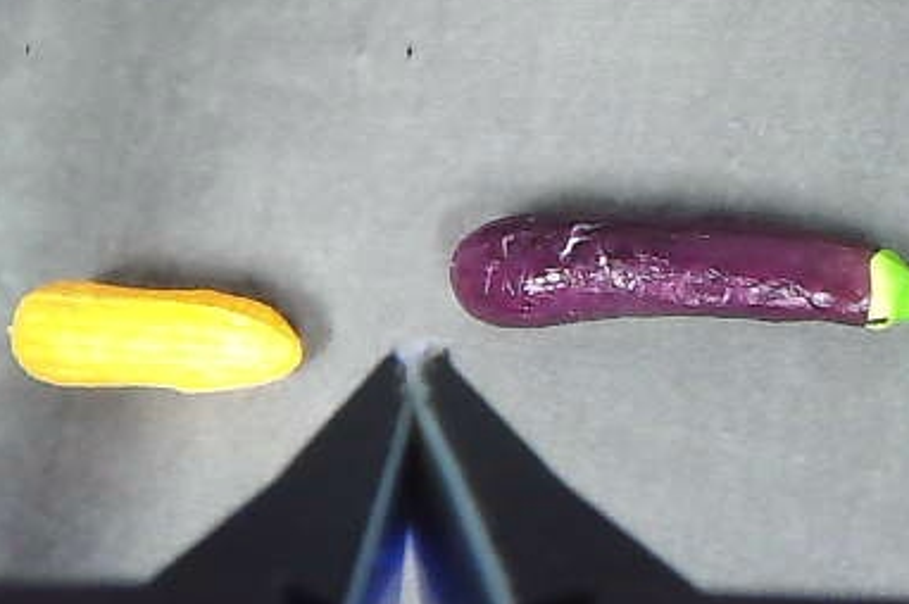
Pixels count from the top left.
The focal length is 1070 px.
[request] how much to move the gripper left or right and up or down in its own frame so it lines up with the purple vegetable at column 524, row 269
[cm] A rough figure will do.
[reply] right: 4 cm; down: 10 cm
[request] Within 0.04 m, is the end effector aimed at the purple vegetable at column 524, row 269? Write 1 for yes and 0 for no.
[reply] 0
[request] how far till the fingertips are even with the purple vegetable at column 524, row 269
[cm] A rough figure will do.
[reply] 22 cm
